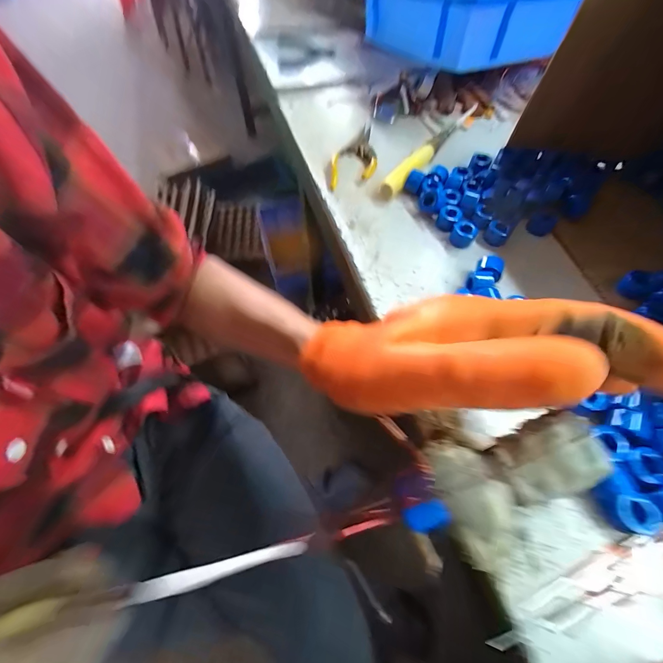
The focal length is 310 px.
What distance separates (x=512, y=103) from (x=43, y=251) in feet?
2.348

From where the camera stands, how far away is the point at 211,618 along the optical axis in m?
0.321

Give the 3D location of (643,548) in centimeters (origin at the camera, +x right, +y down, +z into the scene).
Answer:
(22.4, 15.5, 22.3)

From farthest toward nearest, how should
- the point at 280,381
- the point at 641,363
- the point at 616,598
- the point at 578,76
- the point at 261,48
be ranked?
the point at 280,381 → the point at 261,48 → the point at 578,76 → the point at 616,598 → the point at 641,363

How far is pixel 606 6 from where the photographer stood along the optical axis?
1.034ft

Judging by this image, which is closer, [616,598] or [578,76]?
[616,598]

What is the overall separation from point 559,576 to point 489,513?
0.121 metres

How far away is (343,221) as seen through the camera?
0.381 metres

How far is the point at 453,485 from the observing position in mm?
164

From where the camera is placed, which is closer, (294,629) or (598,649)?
(598,649)

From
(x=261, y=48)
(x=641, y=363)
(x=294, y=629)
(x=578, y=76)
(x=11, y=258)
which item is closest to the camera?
(x=641, y=363)

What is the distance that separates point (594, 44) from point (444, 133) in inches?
6.93

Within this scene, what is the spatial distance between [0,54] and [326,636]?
48.8cm

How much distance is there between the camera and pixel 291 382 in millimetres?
1017

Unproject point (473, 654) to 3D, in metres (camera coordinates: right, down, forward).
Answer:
(0.287, 0.651, 0.627)

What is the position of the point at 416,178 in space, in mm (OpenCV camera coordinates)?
(110, -199, 396)

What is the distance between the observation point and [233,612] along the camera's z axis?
1.022ft

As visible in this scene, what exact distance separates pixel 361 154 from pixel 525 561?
48.6 centimetres

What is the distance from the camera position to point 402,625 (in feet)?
2.260

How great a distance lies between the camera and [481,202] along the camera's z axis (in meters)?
0.374

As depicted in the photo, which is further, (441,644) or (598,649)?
(441,644)

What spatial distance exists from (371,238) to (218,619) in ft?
1.453

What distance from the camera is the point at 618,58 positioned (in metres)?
0.371
